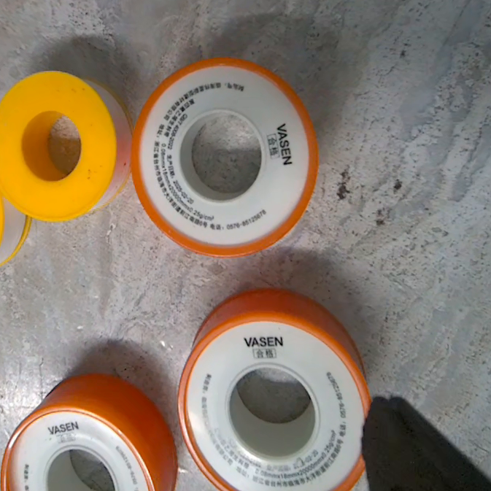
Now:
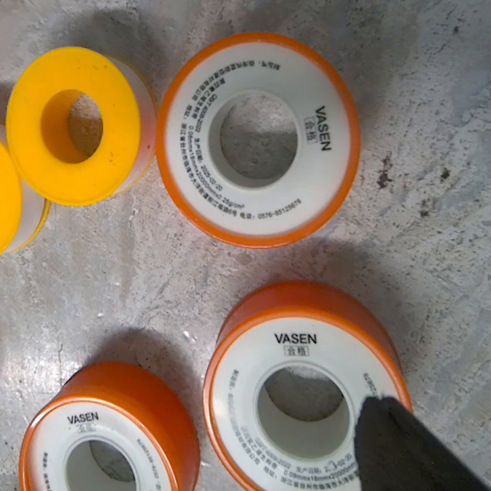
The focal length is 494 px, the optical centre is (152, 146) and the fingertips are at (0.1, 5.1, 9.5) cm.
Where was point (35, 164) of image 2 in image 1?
[16, 182]
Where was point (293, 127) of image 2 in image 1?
[257, 143]
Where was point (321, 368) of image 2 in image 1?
[288, 370]
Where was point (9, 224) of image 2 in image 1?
out of view
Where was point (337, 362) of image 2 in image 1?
[303, 363]
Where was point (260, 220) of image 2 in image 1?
[229, 231]
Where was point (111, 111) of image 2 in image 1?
[88, 131]
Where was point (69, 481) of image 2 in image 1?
out of view
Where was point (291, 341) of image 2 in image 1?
[259, 344]
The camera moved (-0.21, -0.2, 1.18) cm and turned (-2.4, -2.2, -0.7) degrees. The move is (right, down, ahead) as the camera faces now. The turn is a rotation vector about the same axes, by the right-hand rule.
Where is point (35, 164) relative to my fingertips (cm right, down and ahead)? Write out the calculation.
Same point in image 1: (16, 182)
Lens distortion: small
With the camera's turn undone = (16, 182) rotated by (2.4, 2.2, 0.7) degrees = (36, 159)
Disparity in y = 159 - 164 = -5 px, too small to triangulate
Estimated depth ≈ 19.5 cm
Right of the camera = (x - centre x) × depth / focal length = (35 - 152) × 19.5 / 494 = -4.6 cm
Down from the camera = (y - centre y) × depth / focal length = (164 - 146) × 19.5 / 494 = 0.7 cm
Offset = (right, down, depth) - fingertips = (-4.6, 0.7, 19.5) - (0.1, 5.1, 9.5) = (-4.7, -4.4, 10.0) cm
Would closing now pinch that exact spot? no
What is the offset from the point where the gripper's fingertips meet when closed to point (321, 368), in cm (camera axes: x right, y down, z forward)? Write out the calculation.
Same point in image 1: (288, 370)
Lens distortion: small
With the camera's turn undone = (288, 370) rotated by (2.4, 2.2, 0.7) degrees = (303, 350)
Disparity in x = 303 - 321 = -18 px
Pixels from centre = 303 - 152 = 151 px
Depth = (focal length × move right - pixels from centre × move ahead) / disparity = (494 × (-0.21) - 151 × 1.18) / (-18) = (-103.74 - 178.18) / (-18) = -281.92 / (-18) = 15.7 cm
Right of the camera ≈ 5.4 cm
Down from the camera ≈ 6.6 cm
Offset = (right, down, depth) - fingertips = (5.4, 6.6, 15.7) - (0.1, 5.1, 9.5) = (5.3, 1.5, 6.2) cm
Would closing now pinch that exact spot? no
